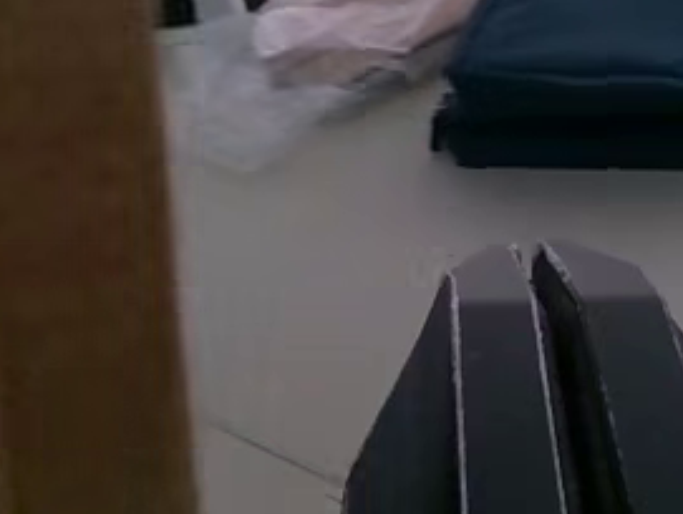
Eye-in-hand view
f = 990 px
Q1. Estimate the distance between the camera and the spot at [359, 492]. Tell me briefly.
A1. Roughly 70 mm.

Q2. The spot at [16, 341] is how far from the camera? Tell me briefly.
A2. Roughly 75 mm from the viewpoint.

Q3. Let me know the depth of the spot at [674, 424]. Tell me briefly.
A3. About 64 mm.

Q4. Depth to the spot at [69, 336], please. Tell me briefly.
A4. Looks like 76 mm.

Q5. Length of the straight line joining the spot at [11, 409] and the spot at [149, 89]? Answer in a sentence.
A5. They're about 26 mm apart.

Q6. dist the spot at [16, 3] to the spot at [674, 424]? Tell me briefly.
A6. Approximately 54 mm.

